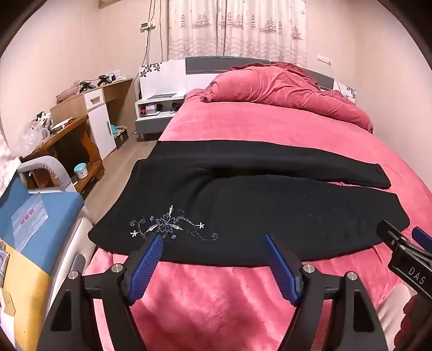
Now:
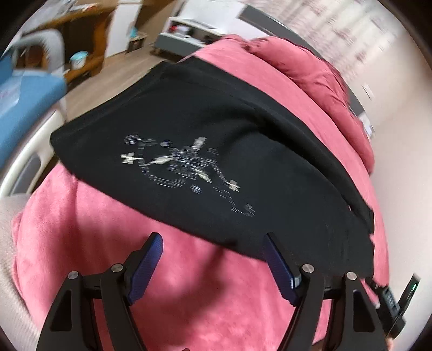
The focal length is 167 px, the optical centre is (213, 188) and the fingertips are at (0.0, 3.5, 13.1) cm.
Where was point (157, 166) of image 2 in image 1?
[150, 232]
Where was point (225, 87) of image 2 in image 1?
[179, 161]
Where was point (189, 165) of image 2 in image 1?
[167, 225]
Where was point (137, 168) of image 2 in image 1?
[140, 237]
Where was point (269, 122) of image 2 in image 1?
[219, 167]
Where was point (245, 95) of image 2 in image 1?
[195, 158]
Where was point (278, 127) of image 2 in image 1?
[227, 167]
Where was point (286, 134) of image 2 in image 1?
[237, 168]
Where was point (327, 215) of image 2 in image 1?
[309, 206]
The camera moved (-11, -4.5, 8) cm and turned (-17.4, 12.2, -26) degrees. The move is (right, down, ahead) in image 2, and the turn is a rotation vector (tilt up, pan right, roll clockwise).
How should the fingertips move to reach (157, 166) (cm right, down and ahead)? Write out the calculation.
Match in image 1: (150, 232)
Lens distortion: too large to triangulate
Depth ≈ 15.8 cm
Right of the camera ≈ -5.5 cm
Down from the camera ≈ -2.2 cm
From the fingertips = (right, down, depth) - fingertips = (-5.5, -2.2, 15.8) - (0.0, 3.5, 13.1) = (-5.5, -5.7, 2.7) cm
If I closed now, would that point be between the fingertips? no
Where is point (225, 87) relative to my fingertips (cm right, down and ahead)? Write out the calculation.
Match in image 1: (179, 161)
Lens distortion: large, but it has little effect on this depth
Corrected for the turn = (179, 161) rotated by (17.4, -12.2, 26) degrees = (166, 78)
Parallax in x = 166 - 225 = -59 px
Pixels from centre = 166 - 213 = -47 px
Depth = (focal length · move right - pixels from centre · move ahead) / parallax = (167 · (-11) - (-47) · 8) / (-59) = (-1837 - (-376)) / (-59) = -1461 / (-59) = 24.8 cm
Right of the camera ≈ 2.1 cm
Down from the camera ≈ -17.3 cm
From the fingertips = (right, down, depth) - fingertips = (2.1, -17.3, 24.8) - (0.0, 3.5, 13.1) = (2.1, -20.8, 11.7) cm
If I closed now, would that point be between the fingertips? no
